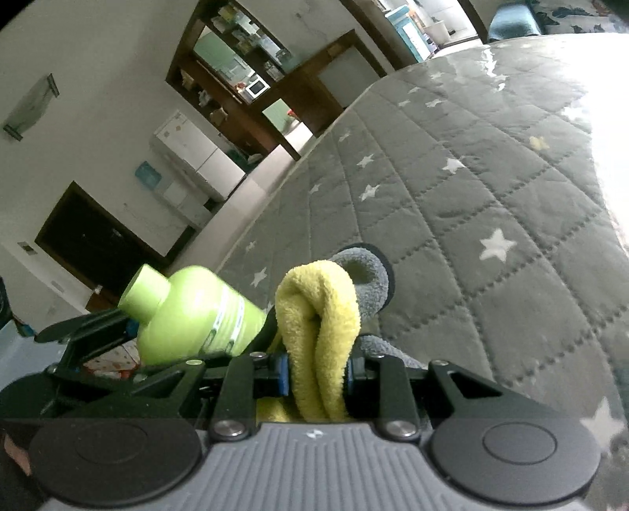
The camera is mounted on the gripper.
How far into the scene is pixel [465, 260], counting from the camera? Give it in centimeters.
Approximately 15.7 centimeters.
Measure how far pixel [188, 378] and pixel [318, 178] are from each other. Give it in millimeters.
Approximately 336 millimeters.
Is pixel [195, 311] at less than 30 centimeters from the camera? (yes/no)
Yes.
